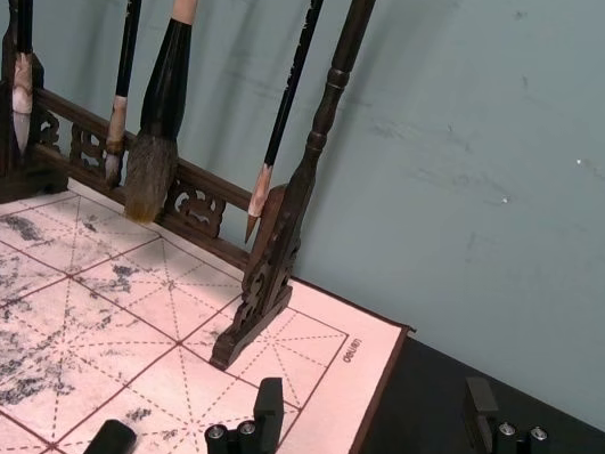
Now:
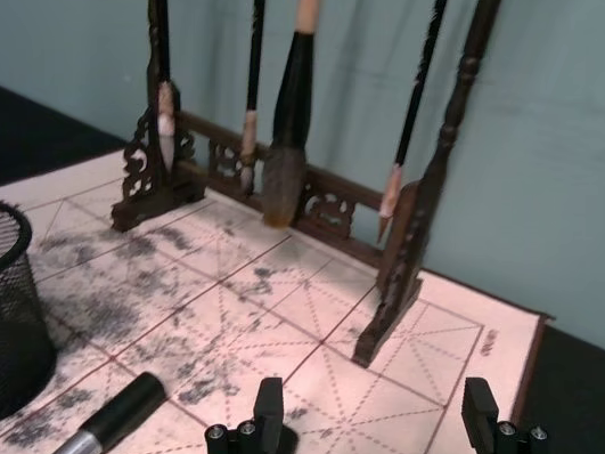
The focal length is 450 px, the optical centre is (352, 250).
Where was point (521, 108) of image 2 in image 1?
[392, 131]
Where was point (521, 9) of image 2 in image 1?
[395, 42]
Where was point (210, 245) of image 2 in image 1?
[64, 239]
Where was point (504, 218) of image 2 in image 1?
[374, 233]
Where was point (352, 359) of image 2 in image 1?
[210, 362]
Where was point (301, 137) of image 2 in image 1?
[172, 128]
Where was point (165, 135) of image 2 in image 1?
[20, 112]
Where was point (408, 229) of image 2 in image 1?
[274, 230]
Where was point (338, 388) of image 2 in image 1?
[190, 389]
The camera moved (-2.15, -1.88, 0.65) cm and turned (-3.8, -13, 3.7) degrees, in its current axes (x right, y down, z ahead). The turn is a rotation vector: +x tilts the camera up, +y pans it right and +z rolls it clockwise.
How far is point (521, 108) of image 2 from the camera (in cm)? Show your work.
Same point in image 1: (392, 131)
Lens distortion: small
Corrected for the turn = (392, 131) rotated by (3.8, 13, -3.7) degrees = (491, 86)
Shift in x = 491 - 521 = -30 px
Pixels from centre = 491 - 352 = 139 px
Depth = (focal length · move right - pixels from centre · move ahead) / shift = (450 · (-2.15) - 139 · 0.65) / (-30) = (-967.5 - 90.35) / (-30) = -1057.85 / (-30) = 35.3 cm
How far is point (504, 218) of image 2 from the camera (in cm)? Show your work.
Same point in image 1: (374, 233)
Lens distortion: small
Corrected for the turn = (374, 233) rotated by (3.8, 13, -3.7) degrees = (477, 197)
Shift in x = 477 - 504 = -27 px
Pixels from centre = 477 - 352 = 125 px
Depth = (focal length · move right - pixels from centre · move ahead) / shift = (450 · (-2.15) - 125 · 0.65) / (-27) = (-967.5 - 81.25) / (-27) = -1048.75 / (-27) = 38.8 cm
